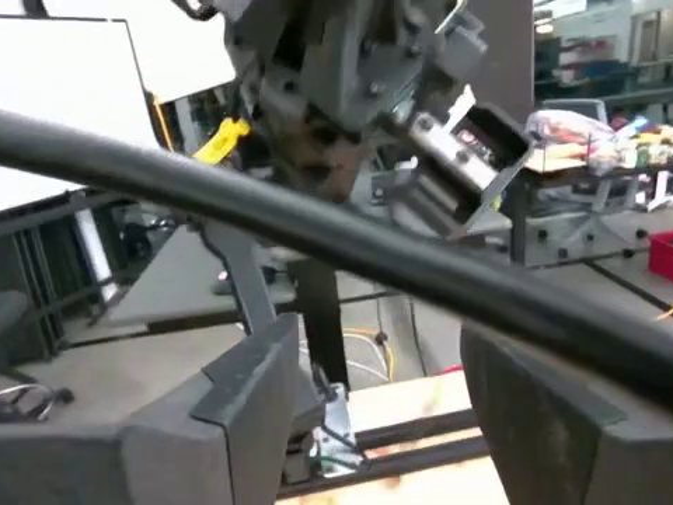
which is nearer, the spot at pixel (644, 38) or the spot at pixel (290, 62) The spot at pixel (290, 62).
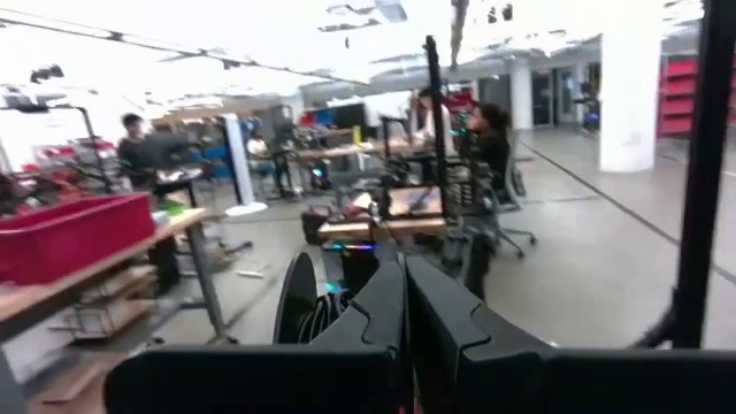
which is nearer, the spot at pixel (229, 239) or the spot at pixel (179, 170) The spot at pixel (179, 170).
